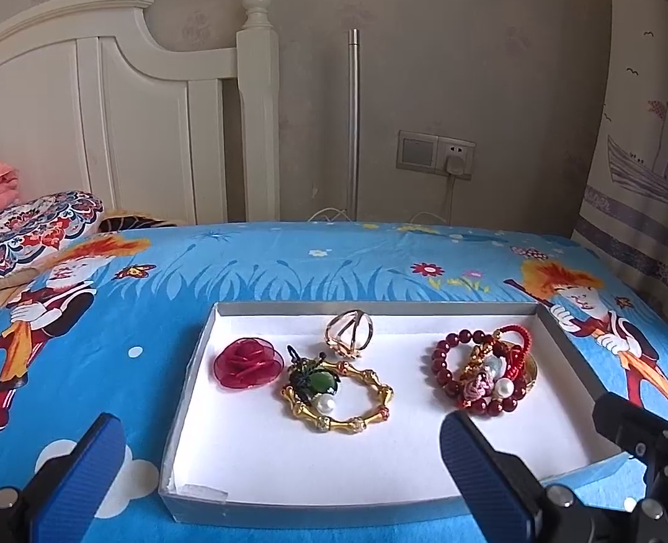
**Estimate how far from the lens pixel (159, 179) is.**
That's 84.1 cm.

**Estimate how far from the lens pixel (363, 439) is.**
That's 21.9 cm.

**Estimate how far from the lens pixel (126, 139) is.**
That's 79.8 cm.

